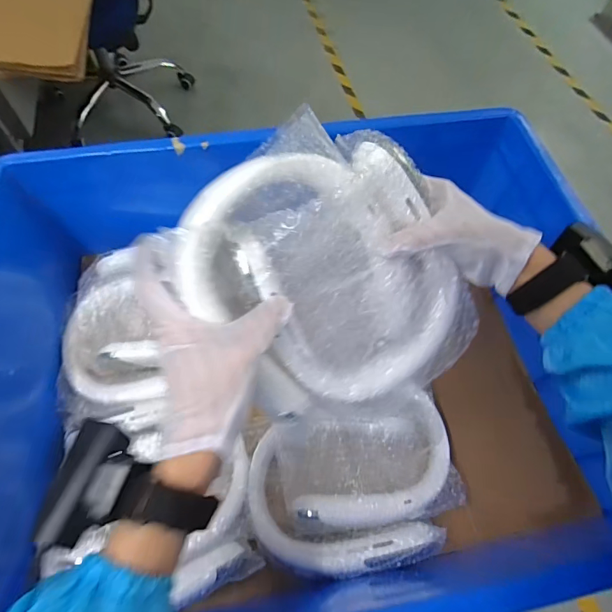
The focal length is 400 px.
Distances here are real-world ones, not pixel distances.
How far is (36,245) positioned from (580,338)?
25.41 inches

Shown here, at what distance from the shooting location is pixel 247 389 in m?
0.265

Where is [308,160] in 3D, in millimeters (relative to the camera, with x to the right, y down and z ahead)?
(2, -104, 288)

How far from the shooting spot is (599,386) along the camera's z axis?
0.298 metres

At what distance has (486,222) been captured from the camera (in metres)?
0.321

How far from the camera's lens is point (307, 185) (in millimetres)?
305

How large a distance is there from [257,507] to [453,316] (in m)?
0.315

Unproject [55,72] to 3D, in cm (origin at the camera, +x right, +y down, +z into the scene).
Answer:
(-34.7, -32.4, 56.0)

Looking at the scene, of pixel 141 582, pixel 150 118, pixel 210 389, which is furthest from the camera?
pixel 150 118

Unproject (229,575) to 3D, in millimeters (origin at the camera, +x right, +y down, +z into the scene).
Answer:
(-81, 284, 424)

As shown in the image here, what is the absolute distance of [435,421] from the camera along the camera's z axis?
1.716ft

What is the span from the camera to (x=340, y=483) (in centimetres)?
47.0

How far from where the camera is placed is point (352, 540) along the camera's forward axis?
1.476ft

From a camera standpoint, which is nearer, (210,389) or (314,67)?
(210,389)

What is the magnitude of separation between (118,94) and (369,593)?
1813 mm

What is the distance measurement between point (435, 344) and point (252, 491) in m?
0.286

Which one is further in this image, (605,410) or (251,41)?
(251,41)

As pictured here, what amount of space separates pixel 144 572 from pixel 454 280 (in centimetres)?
31.0

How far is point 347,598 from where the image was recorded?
1.345 ft

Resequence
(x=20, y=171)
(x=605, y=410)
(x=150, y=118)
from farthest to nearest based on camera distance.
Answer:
(x=150, y=118), (x=20, y=171), (x=605, y=410)

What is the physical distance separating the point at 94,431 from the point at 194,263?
123 mm

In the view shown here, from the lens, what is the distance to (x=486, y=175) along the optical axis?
0.671 meters
